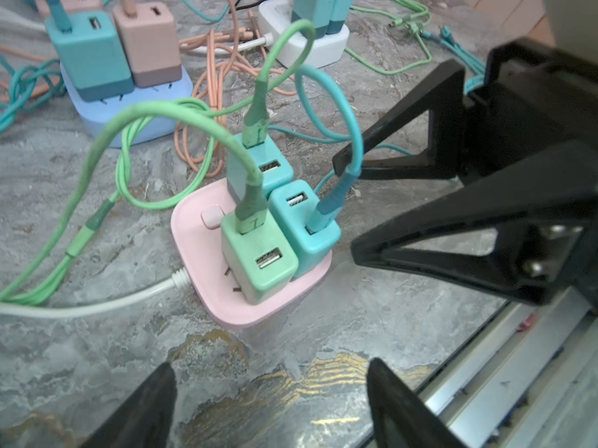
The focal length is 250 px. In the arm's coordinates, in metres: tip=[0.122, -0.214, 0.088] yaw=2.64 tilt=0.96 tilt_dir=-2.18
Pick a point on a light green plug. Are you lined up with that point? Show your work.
Light green plug: at (261, 257)
Going straight down, the gripper lands at: (249, 374)
Gap right in the picture ≈ -0.003 m
Gap up in the picture ≈ 0.045 m
Picture right, in the arm's axes = (cos(yaw), sin(yaw)) = (cos(2.64), sin(2.64)) = (-0.877, 0.481)
Picture up, in the arm's axes = (-sin(yaw), cos(yaw)) = (-0.481, -0.877)
Move = gap right * picture right + gap up * picture up = -0.003 * (-0.877, 0.481) + 0.045 * (-0.481, -0.877) = (-0.019, -0.041) m
New position = tip + move = (0.122, -0.214) + (-0.019, -0.041) = (0.103, -0.255) m
Distance to move = sqrt((-0.019)^2 + (-0.041)^2) = 0.045 m
Lined up (within 0.02 m)? 0.045 >= 0.02, so no
